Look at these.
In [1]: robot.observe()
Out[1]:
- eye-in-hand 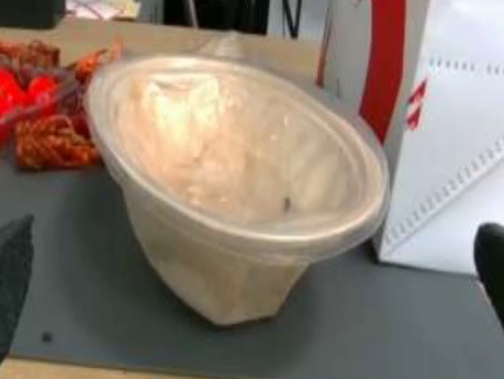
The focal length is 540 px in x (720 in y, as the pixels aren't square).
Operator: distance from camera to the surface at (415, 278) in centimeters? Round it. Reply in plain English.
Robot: Roughly 33cm from the viewpoint.
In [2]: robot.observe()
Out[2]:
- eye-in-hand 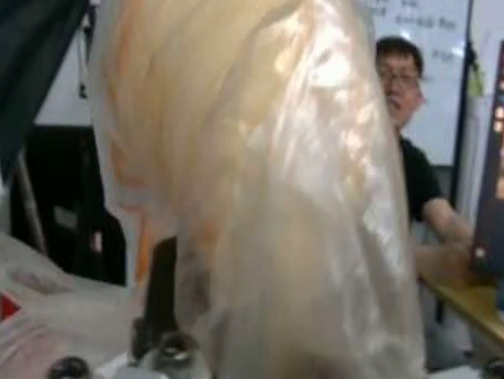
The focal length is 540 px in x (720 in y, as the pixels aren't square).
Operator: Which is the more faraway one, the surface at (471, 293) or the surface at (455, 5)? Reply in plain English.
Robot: The surface at (455, 5) is further away.
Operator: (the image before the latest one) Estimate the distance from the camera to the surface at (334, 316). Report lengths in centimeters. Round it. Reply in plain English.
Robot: Looks like 29cm.
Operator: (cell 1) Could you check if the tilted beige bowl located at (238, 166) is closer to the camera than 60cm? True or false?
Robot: True
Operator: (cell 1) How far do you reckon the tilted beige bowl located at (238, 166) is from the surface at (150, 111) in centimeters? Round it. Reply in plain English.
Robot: 7cm or so.
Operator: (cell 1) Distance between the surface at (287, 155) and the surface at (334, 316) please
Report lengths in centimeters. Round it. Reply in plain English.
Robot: approx 9cm
